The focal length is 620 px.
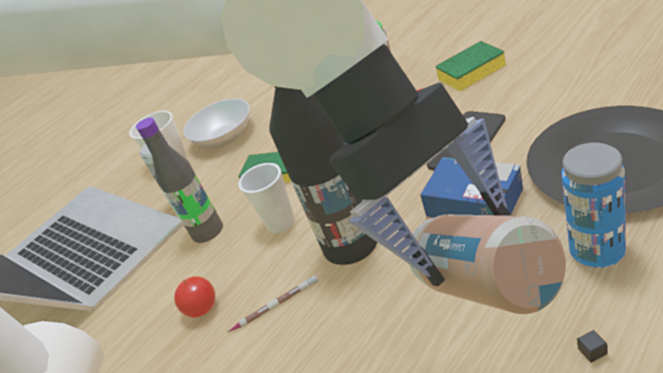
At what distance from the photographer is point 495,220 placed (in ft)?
1.60

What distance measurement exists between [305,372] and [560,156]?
0.49 m

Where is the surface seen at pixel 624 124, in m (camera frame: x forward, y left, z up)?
(0.949, -0.443, 0.093)

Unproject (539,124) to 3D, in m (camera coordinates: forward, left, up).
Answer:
(1.023, -0.340, 0.101)

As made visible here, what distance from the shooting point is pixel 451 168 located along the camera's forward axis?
3.057 ft

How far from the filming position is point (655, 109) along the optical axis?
94.1 centimetres

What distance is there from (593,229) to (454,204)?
20.5 centimetres

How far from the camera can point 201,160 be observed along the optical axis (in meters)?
1.26

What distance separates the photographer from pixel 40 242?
1.18 metres

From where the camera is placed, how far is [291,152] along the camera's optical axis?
78.7 cm

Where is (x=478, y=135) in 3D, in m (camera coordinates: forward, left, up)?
(0.531, -0.125, 0.043)

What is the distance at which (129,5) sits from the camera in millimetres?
441

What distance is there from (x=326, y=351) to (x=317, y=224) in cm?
17.3

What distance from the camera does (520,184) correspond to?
90.6 cm

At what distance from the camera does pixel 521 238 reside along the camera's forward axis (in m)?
0.47
